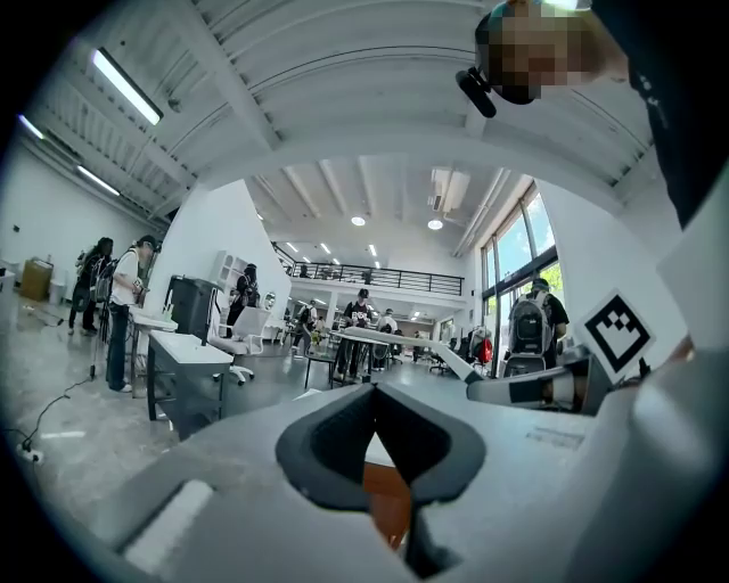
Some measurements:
Q: How far back from the lens is pixel (253, 402)?
A: 1.24 m
Q: Tell which is farther away: pixel (407, 216) or pixel (333, 138).
A: Pixel (407, 216)
Q: Work out how far pixel (253, 374) is from pixel (400, 379).
A: 2.61 m
Q: What distance is pixel (276, 366) from the camera at?
A: 2.50 m
Q: distance from camera to pixel (253, 374)?
A: 1.76 m
Q: Who's closer to the camera, pixel (400, 379) or pixel (480, 355)?
A: Pixel (400, 379)
